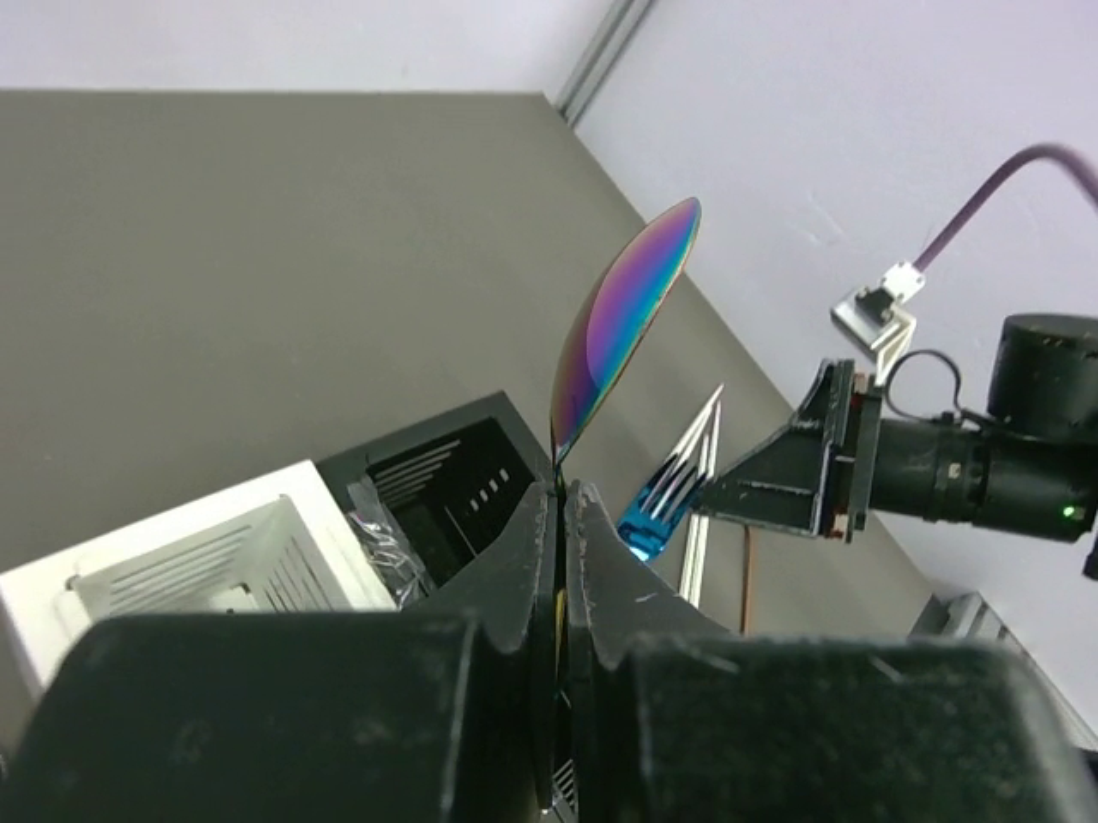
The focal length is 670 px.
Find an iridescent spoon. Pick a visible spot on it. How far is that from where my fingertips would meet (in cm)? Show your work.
Where the fingertips would meet: at (561, 499), depth ≈ 14.9 cm
Iridescent spoon: at (621, 326), depth ≈ 11.8 cm
Forward = object depth - fingertip depth = 11.8 - 14.9 = -3.1 cm
Right of the fingertips ≈ 1.0 cm
Down from the fingertips ≈ -3.4 cm
Distance = √(forward² + right² + down²) = √((-3.1)² + 1.0² + (-3.4)²) = 4.7 cm
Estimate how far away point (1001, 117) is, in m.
0.567
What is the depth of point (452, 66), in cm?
67.5
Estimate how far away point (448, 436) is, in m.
0.319
